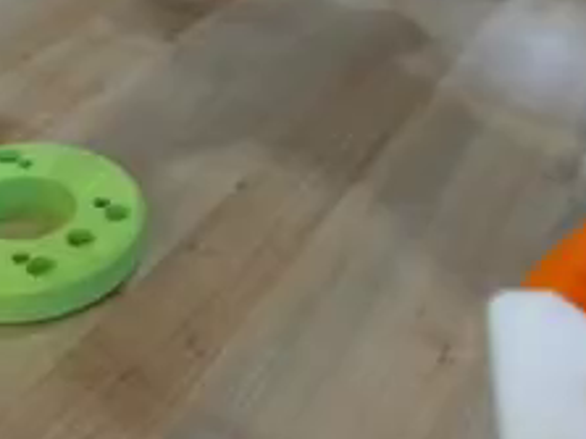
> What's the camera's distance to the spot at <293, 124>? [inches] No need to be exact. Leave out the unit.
19
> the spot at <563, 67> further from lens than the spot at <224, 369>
Yep
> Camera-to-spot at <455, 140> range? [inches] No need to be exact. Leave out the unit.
19
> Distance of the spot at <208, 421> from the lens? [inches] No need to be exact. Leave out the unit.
13
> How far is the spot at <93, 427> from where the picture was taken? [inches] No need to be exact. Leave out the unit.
13
